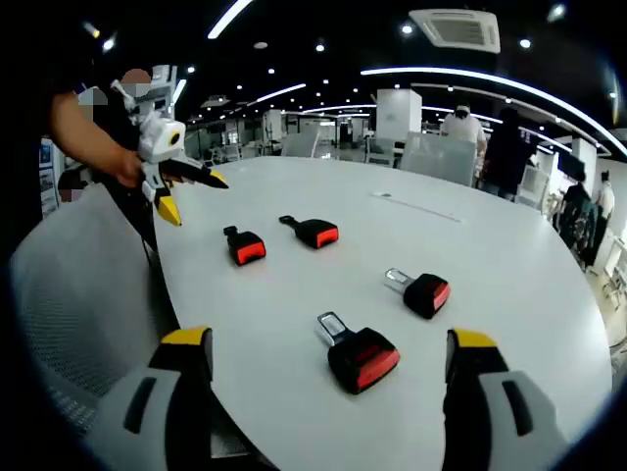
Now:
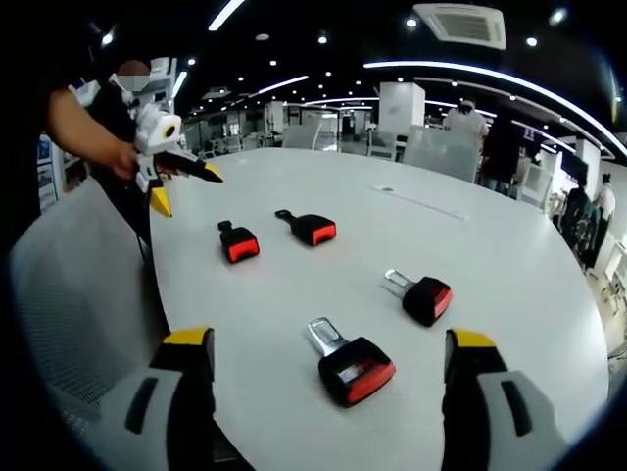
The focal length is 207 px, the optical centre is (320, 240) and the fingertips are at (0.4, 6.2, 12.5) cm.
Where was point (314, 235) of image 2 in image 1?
[318, 239]
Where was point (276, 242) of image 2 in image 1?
[281, 246]
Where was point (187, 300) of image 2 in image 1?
[196, 303]
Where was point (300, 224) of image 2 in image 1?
[303, 228]
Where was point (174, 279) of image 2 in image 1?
[183, 284]
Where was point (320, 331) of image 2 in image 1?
[328, 324]
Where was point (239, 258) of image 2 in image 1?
[247, 260]
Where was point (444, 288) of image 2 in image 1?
[441, 283]
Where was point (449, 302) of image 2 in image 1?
[447, 296]
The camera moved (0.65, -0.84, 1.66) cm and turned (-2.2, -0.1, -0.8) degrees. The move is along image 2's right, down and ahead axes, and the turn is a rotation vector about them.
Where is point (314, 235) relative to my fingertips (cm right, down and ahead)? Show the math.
Same point in image 1: (318, 239)
Lens distortion: small
Without the rotation = (318, 239) rotated by (2.2, 0.1, 0.8) degrees = (318, 231)
Disparity in x = 318 - 314 = 4 px, too small to triangulate
Depth by eye ≈ 30.7 cm
Right of the camera = (x - centre x) · depth / focal length = (314 - 320) · 30.7 / 207 = -0.9 cm
Down from the camera = (y - centre y) · depth / focal length = (235 - 240) · 30.7 / 207 = -0.7 cm
From the fingertips = (right, down, depth) - fingertips = (-0.9, -0.7, 30.7) - (0.4, 6.2, 12.5) = (-1.3, -6.9, 18.2) cm
Would closing now pinch that exact spot? no
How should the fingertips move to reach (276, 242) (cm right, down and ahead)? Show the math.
Same point in image 1: (281, 246)
Lens distortion: small
Without the rotation = (281, 246) rotated by (2.2, 0.1, 0.8) degrees = (281, 238)
Disparity in x = 281 - 276 = 5 px, too small to triangulate
Depth by eye ≈ 33.2 cm
Right of the camera = (x - centre x) · depth / focal length = (276 - 320) · 33.2 / 207 = -7.1 cm
Down from the camera = (y - centre y) · depth / focal length = (242 - 240) · 33.2 / 207 = 0.3 cm
From the fingertips = (right, down, depth) - fingertips = (-7.1, 0.3, 33.2) - (0.4, 6.2, 12.5) = (-7.5, -5.9, 20.7) cm
Would closing now pinch that exact spot? no
